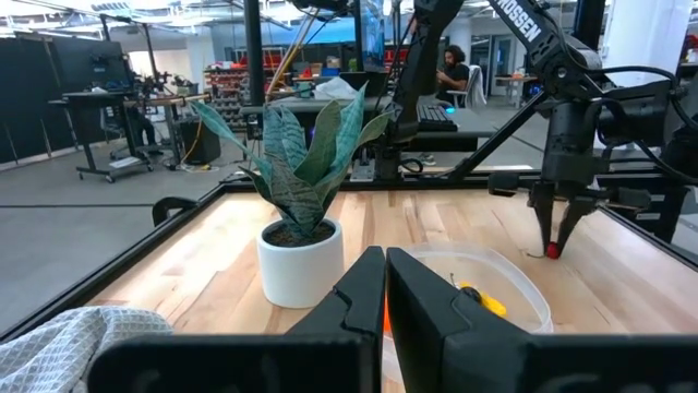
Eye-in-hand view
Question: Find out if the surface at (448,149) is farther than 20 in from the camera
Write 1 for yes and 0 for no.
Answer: 1

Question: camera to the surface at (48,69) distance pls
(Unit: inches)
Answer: 132.6 in.

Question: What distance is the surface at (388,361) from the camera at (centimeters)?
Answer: 30.3 cm.

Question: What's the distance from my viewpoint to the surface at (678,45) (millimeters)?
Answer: 2913 mm.

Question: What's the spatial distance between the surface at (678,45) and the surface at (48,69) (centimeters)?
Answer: 566.4 cm.

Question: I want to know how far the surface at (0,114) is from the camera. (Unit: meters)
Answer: 3.352 m.

